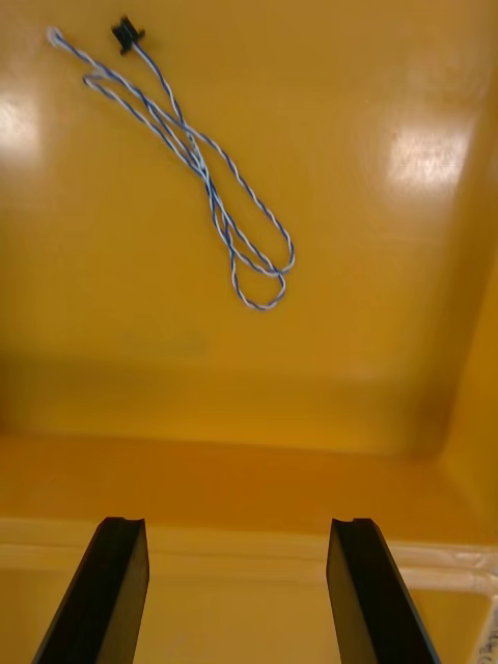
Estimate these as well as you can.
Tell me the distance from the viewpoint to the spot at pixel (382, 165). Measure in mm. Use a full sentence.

The distance between the lens and the spot at pixel (382, 165) is 202 millimeters.

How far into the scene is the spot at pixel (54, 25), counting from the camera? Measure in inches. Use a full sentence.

Looking through the camera, the spot at pixel (54, 25) is about 7.1 inches away.

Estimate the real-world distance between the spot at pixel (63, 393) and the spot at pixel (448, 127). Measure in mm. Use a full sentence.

The distance separating the spot at pixel (63, 393) and the spot at pixel (448, 127) is roughly 249 millimeters.

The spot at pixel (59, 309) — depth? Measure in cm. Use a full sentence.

In this image, the depth of the spot at pixel (59, 309) is roughly 22.3 centimeters.

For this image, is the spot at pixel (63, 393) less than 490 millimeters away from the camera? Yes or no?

yes

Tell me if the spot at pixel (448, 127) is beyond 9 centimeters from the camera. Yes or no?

yes

